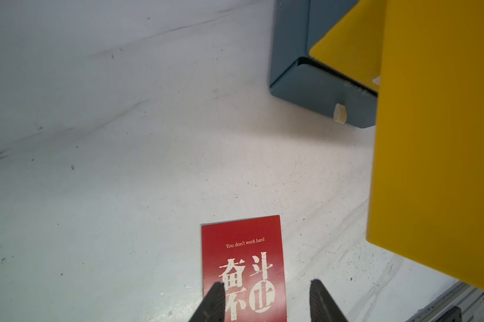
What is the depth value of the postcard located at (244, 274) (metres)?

0.228 meters.

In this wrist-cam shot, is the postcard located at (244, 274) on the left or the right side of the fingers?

Left.

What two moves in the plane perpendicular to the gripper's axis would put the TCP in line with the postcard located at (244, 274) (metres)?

0.021 meters left, 0.110 meters down.

